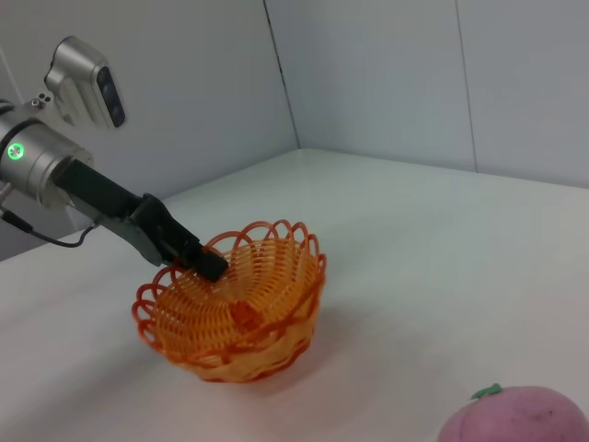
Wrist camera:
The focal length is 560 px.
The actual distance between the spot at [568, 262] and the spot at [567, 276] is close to 21 mm.
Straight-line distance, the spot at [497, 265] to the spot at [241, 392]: 221 mm.
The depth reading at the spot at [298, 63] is 884 mm.
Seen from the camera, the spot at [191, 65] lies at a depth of 865 mm.
